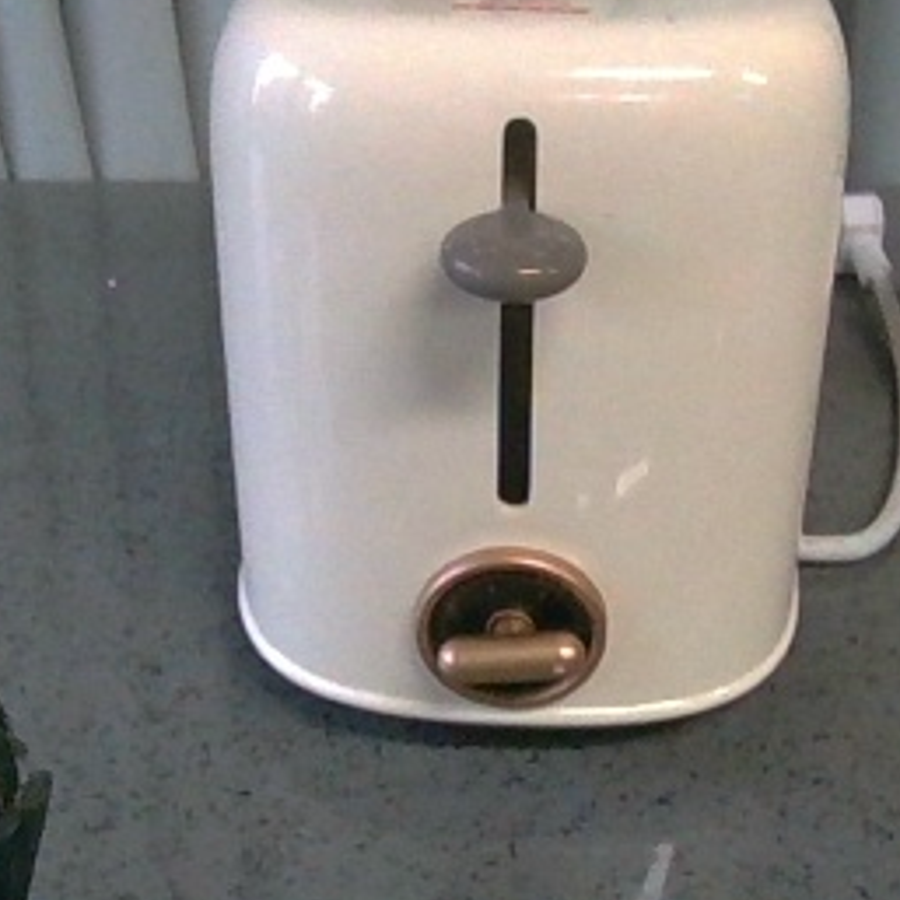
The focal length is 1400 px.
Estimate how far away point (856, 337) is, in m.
0.488
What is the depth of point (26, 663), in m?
0.339
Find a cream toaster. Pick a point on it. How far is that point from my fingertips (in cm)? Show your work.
Where the fingertips would meet: pixel (574, 707), depth ≈ 10.2 cm
Cream toaster: pixel (527, 208), depth ≈ 24.3 cm
Forward = object depth - fingertip depth = 24.3 - 10.2 = 14.1 cm
Right of the fingertips ≈ 0.4 cm
Down from the fingertips ≈ -5.7 cm
Straight-line distance = √(forward² + right² + down²) = √(14.1² + 0.4² + (-5.7)²) = 15.2 cm
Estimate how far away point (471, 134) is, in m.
0.242
